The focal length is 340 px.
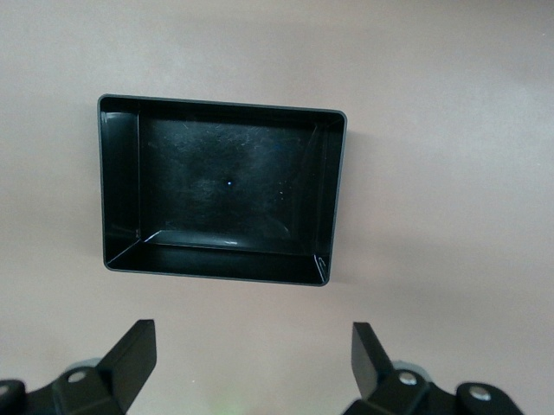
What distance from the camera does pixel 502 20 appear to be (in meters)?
0.49

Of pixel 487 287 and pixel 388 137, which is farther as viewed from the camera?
pixel 487 287

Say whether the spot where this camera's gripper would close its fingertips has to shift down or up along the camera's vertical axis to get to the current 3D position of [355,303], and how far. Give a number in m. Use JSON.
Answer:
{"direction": "down", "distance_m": 0.104}

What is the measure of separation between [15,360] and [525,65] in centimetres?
100.0

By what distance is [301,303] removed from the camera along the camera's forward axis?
0.58m

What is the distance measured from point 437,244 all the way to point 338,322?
0.710 feet

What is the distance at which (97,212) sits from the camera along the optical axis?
55.9cm

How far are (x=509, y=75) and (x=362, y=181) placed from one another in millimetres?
270

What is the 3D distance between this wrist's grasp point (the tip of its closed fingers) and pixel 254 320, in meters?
0.45

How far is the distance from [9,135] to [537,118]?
838mm

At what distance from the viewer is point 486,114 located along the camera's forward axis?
516mm

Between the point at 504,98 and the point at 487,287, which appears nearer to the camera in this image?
the point at 504,98

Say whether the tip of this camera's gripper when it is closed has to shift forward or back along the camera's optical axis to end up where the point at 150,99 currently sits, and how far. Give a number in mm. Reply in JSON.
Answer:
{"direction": "forward", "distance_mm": 258}

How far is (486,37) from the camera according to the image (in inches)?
19.44

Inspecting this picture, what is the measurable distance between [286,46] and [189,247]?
0.35 meters

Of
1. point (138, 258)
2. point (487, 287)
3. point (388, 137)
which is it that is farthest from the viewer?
point (487, 287)

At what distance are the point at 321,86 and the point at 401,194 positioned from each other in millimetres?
214

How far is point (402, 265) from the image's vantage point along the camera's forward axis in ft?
1.86

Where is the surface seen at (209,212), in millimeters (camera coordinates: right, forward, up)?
(-114, 545, -6)

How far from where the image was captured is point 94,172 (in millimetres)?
546

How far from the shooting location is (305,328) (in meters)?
0.59

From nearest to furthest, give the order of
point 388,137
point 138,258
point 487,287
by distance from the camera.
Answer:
point 138,258, point 388,137, point 487,287

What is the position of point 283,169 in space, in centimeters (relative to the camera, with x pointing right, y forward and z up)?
(0.7, 52.8, 6.3)

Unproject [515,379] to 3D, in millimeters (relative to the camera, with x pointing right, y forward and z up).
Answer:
(432, 607, -313)

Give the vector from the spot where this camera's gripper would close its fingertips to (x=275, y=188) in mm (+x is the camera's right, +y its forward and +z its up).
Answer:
(5, 371, 93)

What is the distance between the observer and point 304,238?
0.55 m
